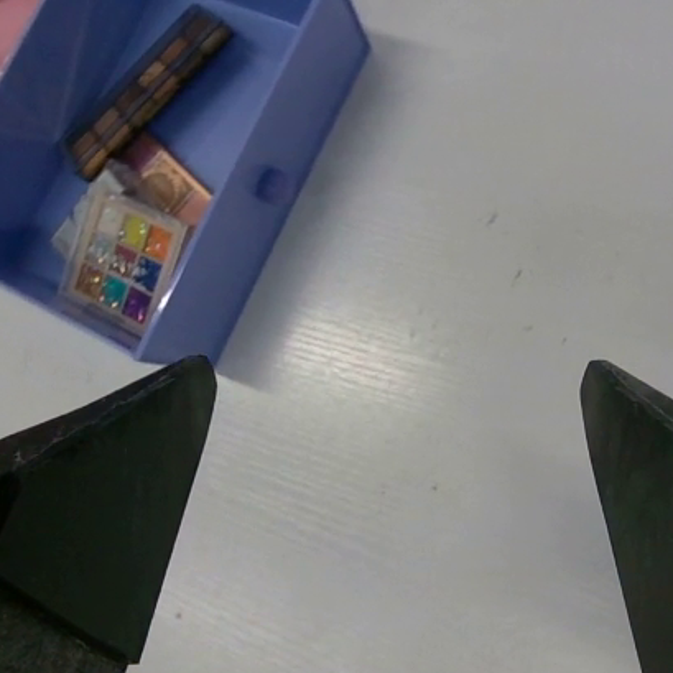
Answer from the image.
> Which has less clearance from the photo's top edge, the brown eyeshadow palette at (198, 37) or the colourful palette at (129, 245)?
the brown eyeshadow palette
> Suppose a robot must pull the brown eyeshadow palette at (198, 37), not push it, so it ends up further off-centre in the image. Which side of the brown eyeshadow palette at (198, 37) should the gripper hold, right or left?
left
